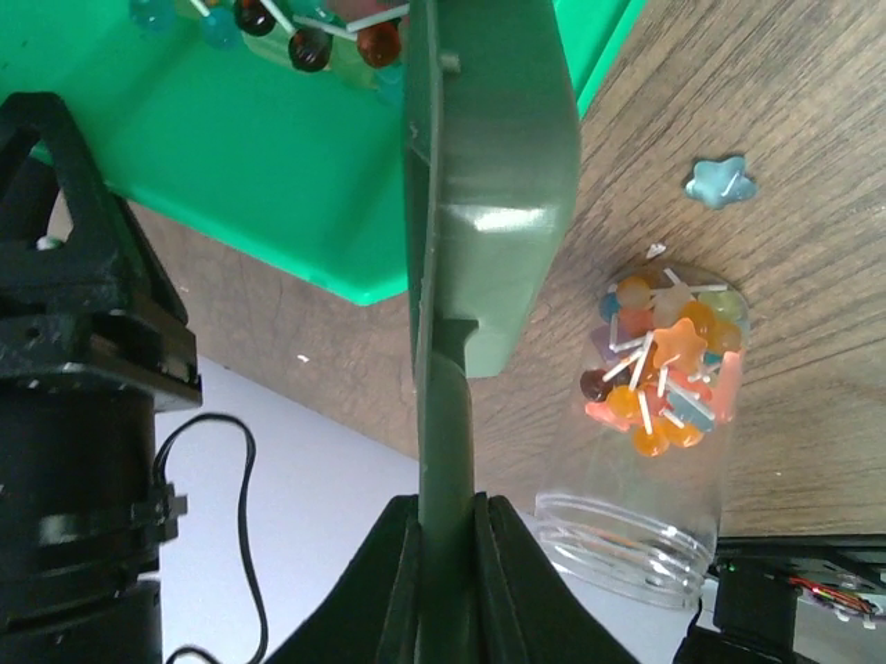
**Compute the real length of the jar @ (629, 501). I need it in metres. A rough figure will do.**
0.13m.

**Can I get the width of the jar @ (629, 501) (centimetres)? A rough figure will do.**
Close to 6cm.

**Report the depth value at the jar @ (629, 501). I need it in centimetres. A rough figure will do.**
I'd say 18cm.

